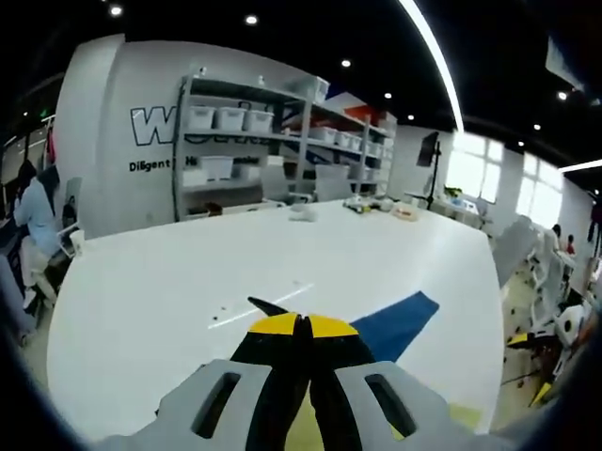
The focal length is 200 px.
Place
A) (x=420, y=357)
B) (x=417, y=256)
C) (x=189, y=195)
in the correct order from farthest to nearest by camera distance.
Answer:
(x=189, y=195) > (x=417, y=256) > (x=420, y=357)

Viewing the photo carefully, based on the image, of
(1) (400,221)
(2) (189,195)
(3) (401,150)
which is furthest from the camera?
(3) (401,150)

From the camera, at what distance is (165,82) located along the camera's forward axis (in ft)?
4.638

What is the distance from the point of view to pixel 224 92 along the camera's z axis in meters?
1.827

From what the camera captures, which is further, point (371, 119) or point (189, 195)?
point (371, 119)

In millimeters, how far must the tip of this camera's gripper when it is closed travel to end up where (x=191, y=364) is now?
281

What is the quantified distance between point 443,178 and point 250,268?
5805mm

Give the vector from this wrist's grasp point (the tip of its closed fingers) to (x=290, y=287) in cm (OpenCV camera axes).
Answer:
(-3.4, 10.7, 35.5)

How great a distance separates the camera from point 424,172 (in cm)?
478.0

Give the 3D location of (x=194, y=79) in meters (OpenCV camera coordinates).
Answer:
(-1.033, -1.360, 1.279)

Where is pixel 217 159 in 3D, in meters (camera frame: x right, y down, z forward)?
(-0.948, -0.714, 1.953)

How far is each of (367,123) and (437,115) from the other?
2.929 m

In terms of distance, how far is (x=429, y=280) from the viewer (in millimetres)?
551

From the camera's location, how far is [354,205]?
4.041 feet

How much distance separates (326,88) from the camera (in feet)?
8.104

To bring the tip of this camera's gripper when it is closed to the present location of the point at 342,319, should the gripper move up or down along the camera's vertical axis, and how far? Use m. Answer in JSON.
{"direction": "down", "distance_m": 0.154}

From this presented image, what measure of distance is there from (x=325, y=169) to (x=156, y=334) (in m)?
2.582

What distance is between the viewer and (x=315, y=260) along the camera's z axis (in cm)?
62.4

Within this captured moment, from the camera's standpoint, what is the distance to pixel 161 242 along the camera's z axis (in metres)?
0.575

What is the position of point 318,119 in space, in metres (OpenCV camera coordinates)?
(0.243, -1.874, 3.217)

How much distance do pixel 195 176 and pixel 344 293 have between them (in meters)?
1.772

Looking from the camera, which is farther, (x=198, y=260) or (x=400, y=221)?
(x=400, y=221)

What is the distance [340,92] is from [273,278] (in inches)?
164.74

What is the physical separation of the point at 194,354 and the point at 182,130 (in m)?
1.786

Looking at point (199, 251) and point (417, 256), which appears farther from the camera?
point (417, 256)

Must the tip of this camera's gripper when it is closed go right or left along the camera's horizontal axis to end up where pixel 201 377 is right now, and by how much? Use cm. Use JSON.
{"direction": "left", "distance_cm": 3.2}

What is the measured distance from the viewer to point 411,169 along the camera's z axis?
5.007 m
